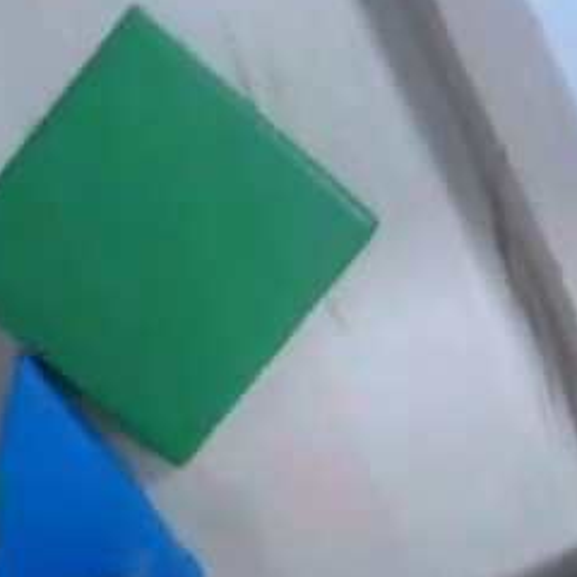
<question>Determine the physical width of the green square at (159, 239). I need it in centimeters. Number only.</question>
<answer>3.5</answer>
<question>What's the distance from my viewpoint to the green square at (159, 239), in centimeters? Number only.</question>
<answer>11.7</answer>
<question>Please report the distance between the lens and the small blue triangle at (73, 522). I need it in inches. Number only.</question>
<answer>4.7</answer>
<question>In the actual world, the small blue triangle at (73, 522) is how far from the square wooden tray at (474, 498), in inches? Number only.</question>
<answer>1.9</answer>
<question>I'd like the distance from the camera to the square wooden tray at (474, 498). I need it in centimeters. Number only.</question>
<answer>13.1</answer>
